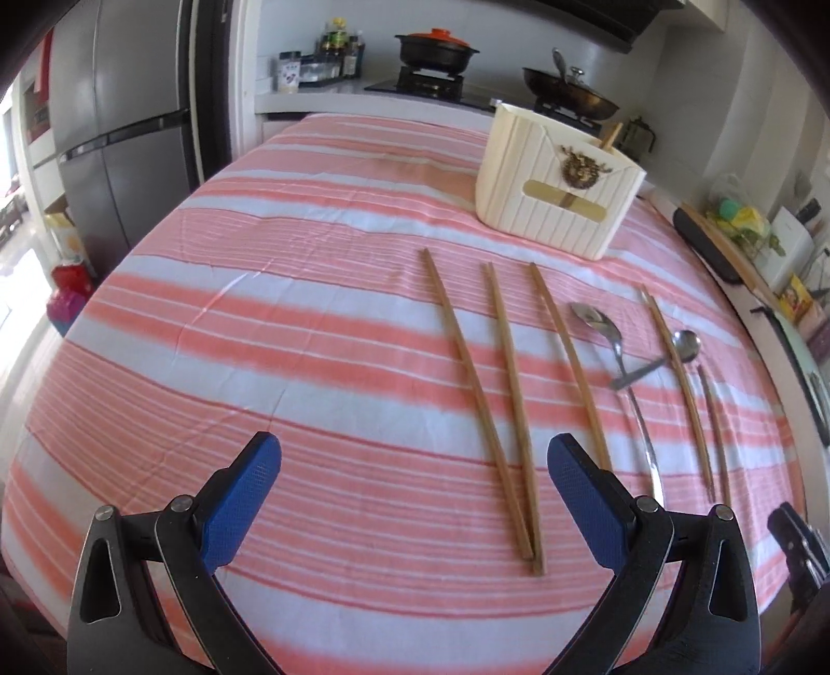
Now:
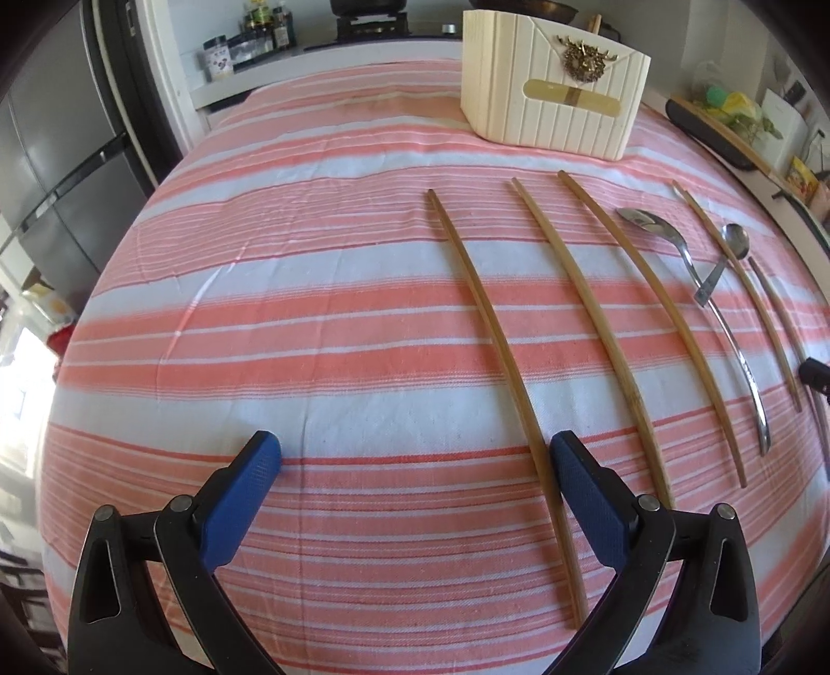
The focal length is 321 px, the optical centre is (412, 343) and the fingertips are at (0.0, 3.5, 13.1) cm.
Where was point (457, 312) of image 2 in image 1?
[407, 352]
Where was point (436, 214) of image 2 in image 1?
[419, 278]
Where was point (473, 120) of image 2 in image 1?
[477, 203]
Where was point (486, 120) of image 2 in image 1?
[486, 207]
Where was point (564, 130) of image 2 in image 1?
[551, 227]
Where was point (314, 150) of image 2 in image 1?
[343, 197]
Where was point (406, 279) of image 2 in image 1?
[379, 320]
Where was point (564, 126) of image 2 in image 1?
[552, 224]
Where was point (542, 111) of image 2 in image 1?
[535, 208]
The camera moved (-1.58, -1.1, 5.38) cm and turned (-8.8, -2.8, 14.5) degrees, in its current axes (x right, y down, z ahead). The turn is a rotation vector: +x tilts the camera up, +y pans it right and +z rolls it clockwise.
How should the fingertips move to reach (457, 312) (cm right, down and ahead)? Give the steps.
Same point in image 1: (407, 352)
Lens distortion: small
Without the rotation = (407, 352) rotated by (8.8, 2.8, -14.5) degrees = (419, 302)
Parallax in x = 419 - 457 = -38 px
Pixels from centre = 419 - 412 = 7 px
Depth = (focal length * move right - pixels from centre * move ahead) / parallax = (321 * (-1.58) - 7 * 5.38) / (-38) = (-507.18 - 37.66) / (-38) = -544.84 / (-38) = 14.3 cm
Right of the camera = (x - centre x) * depth / focal length = (457 - 412) * 14.3 / 321 = 2.0 cm
Down from the camera = (y - centre y) * depth / focal length = (312 - 343) * 14.3 / 321 = -1.4 cm
From the fingertips = (right, down, depth) - fingertips = (2.0, -1.4, 14.3) - (0.0, 3.5, 13.1) = (2.0, -4.9, 1.2) cm
Would the fingertips close on that exact spot? no
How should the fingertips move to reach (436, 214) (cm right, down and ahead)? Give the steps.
Same point in image 1: (419, 278)
Lens distortion: too large to triangulate
Depth by eye ~ 17.3 cm
Right of the camera ~ 1.4 cm
Down from the camera ~ -7.4 cm
From the fingertips = (right, down, depth) - fingertips = (1.4, -7.4, 17.3) - (0.0, 3.5, 13.1) = (1.4, -10.9, 4.2) cm
Would the fingertips close on that exact spot? no
